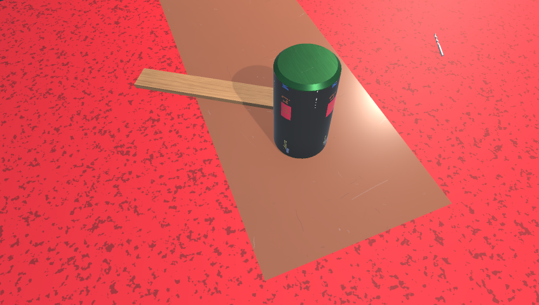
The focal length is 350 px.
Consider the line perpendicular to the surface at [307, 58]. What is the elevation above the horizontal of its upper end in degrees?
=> 90
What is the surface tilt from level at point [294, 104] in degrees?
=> 90
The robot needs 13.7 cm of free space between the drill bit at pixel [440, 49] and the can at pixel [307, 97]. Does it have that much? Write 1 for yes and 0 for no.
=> 1
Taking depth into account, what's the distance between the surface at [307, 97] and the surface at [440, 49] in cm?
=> 31.1
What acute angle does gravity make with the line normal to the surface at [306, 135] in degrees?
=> 90
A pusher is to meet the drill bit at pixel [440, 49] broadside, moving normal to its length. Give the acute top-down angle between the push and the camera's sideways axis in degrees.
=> 4
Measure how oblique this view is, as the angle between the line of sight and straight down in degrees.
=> 34
